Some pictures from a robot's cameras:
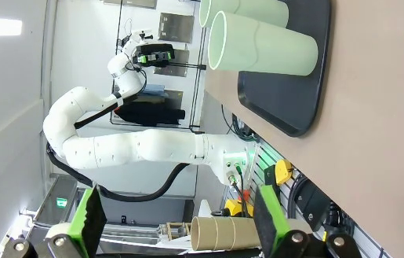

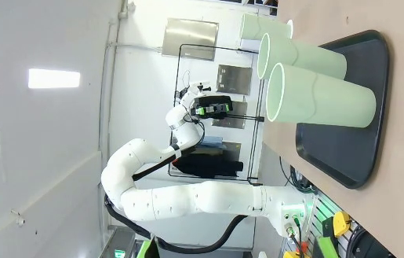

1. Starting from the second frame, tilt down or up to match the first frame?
down
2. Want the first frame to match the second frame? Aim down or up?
up
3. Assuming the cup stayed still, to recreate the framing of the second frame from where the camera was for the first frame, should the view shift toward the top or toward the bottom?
toward the top
